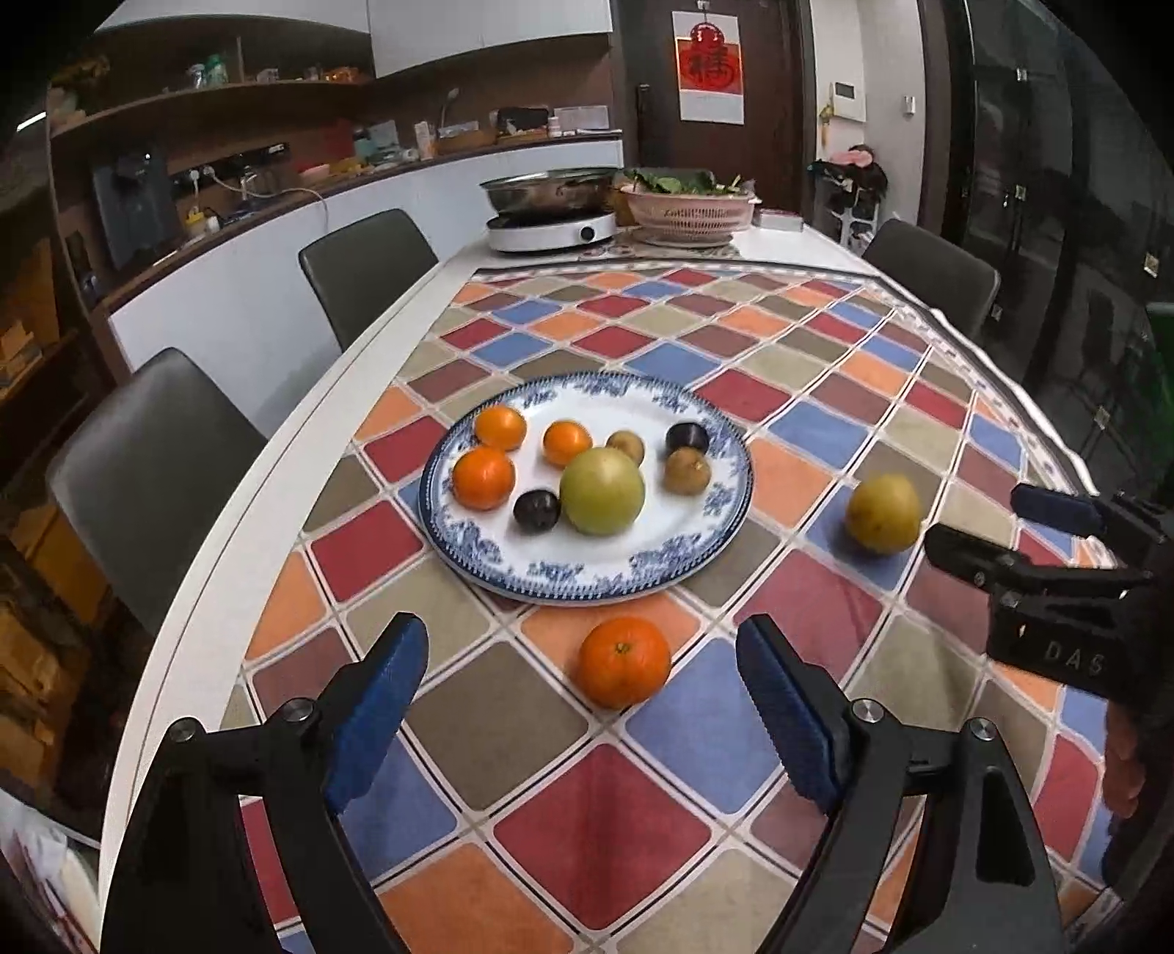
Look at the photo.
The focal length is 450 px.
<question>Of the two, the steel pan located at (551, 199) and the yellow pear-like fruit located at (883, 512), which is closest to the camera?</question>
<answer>The yellow pear-like fruit.</answer>
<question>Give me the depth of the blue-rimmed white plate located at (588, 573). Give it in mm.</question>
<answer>Approx. 235 millimetres.</answer>
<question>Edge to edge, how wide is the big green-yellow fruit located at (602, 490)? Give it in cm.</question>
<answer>Approx. 4.7 centimetres.</answer>
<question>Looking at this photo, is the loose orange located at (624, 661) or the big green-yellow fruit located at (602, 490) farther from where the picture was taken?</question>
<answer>The big green-yellow fruit.</answer>
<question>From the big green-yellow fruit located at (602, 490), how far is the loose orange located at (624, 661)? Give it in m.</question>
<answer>Approx. 0.095 metres.</answer>
